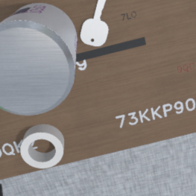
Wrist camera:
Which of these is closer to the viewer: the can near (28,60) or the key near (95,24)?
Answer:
The can sits closer.
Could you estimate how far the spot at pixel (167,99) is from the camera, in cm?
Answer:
I'd estimate 35.6 cm.
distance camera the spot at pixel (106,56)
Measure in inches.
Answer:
Approximately 13.0 in.
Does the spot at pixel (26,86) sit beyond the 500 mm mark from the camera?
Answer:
No
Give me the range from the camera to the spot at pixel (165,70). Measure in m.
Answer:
Its depth is about 0.340 m.
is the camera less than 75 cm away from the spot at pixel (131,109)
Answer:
Yes
